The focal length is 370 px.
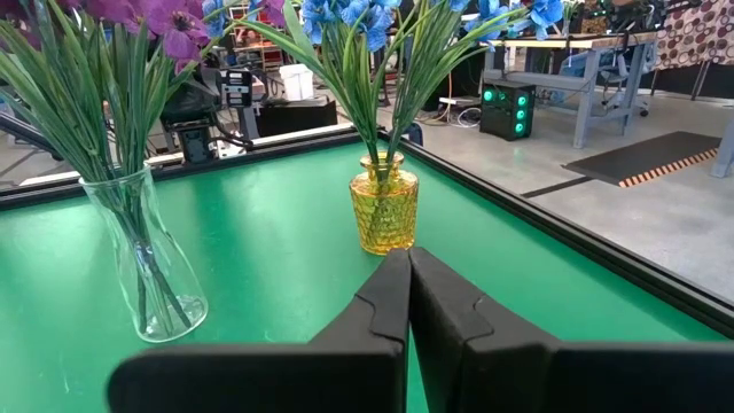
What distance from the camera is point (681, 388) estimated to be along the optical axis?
0.034 meters

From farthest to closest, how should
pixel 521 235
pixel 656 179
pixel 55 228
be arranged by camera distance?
pixel 656 179 → pixel 55 228 → pixel 521 235

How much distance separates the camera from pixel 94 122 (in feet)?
0.779

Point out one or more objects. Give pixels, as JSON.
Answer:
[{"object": "small yellow glass vase", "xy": [384, 205]}, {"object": "clear glass vase", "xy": [145, 270]}]

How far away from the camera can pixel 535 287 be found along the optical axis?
1.096 feet

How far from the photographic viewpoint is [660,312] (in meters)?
0.296

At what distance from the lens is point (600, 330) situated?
28.4cm

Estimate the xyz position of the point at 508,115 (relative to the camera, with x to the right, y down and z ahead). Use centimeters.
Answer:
(125.5, -77.8, 325.1)

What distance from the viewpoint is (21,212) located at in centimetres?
58.7

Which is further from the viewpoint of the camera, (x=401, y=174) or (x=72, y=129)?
(x=401, y=174)

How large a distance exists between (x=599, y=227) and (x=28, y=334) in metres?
2.171

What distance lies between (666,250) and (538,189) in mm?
783

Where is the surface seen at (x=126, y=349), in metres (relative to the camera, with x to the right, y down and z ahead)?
(-0.197, 0.120, 0.304)

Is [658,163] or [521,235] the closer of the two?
[521,235]

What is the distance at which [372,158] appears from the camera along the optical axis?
367mm

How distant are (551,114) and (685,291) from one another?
406.1cm

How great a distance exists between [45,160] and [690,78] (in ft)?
20.671

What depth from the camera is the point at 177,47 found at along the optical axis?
0.210m
